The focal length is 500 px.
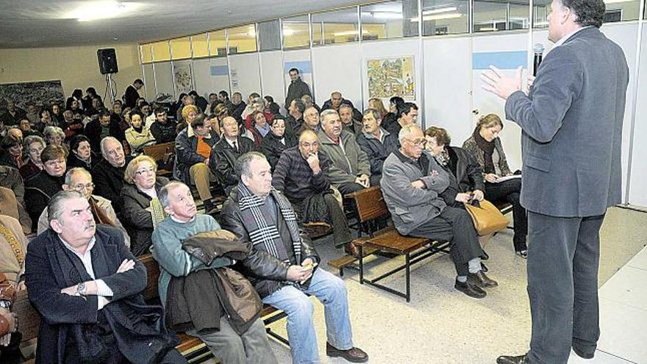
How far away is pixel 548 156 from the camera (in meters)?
2.19

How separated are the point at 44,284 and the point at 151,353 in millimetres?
580

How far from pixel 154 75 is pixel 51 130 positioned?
10.3 metres

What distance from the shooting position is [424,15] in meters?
7.64

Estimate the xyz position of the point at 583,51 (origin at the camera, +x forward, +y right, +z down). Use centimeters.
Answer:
(206, 106, -53)

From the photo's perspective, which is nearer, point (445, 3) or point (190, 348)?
point (190, 348)

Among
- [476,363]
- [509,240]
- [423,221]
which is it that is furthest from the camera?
[509,240]

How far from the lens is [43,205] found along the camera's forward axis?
4.13 metres

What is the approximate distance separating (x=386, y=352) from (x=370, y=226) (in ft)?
4.70

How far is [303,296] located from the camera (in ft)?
9.40

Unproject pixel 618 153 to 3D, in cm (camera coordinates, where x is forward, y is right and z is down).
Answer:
(234, 137, -13)

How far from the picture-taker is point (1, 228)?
3.09m

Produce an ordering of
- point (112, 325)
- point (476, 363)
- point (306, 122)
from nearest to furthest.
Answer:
1. point (112, 325)
2. point (476, 363)
3. point (306, 122)

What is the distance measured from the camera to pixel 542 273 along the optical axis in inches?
91.7

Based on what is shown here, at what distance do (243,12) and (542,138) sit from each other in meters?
6.95

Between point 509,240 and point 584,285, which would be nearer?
point 584,285

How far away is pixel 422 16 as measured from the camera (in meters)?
7.66

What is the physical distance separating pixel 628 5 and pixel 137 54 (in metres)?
14.7

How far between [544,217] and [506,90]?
23.5 inches

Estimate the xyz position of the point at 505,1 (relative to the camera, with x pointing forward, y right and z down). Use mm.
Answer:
(6930, 2504, -2478)

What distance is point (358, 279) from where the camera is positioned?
13.9 ft

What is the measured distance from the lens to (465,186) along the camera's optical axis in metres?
4.55

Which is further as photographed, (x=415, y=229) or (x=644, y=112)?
(x=644, y=112)
